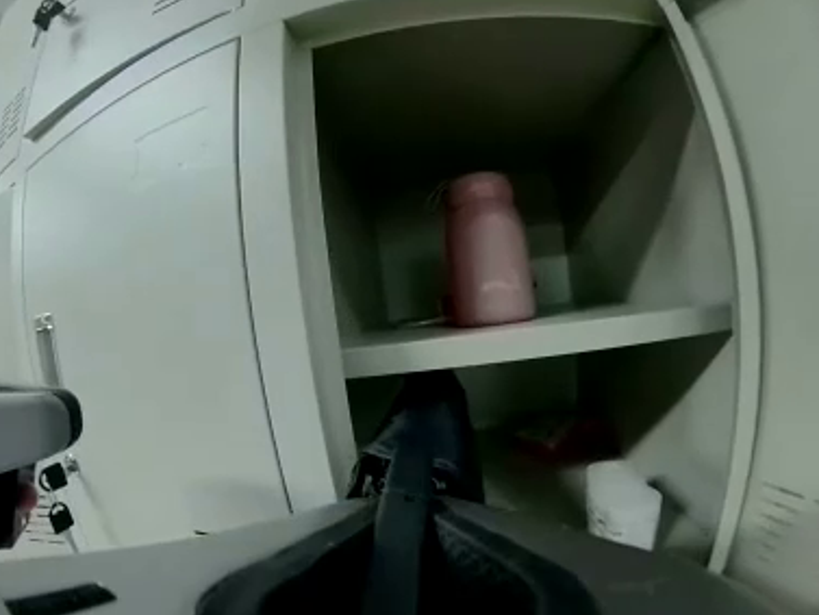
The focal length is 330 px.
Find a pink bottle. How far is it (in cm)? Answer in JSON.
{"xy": [485, 248], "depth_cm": 26.8}
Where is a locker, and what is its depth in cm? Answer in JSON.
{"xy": [578, 109], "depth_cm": 31.3}
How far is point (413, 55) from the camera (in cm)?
20.2
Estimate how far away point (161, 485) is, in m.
0.187
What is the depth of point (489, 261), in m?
0.267
